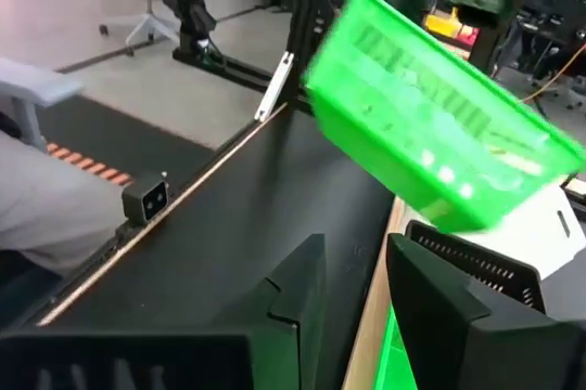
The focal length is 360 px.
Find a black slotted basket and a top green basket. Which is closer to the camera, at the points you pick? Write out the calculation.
Black slotted basket: at (510, 276), depth ≈ 40.2 cm
Top green basket: at (457, 146), depth ≈ 17.7 cm
Comparison: 17.7 < 40.2
Closer: top green basket
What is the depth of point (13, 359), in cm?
3.4
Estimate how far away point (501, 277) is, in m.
0.406
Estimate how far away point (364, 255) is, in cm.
49.2
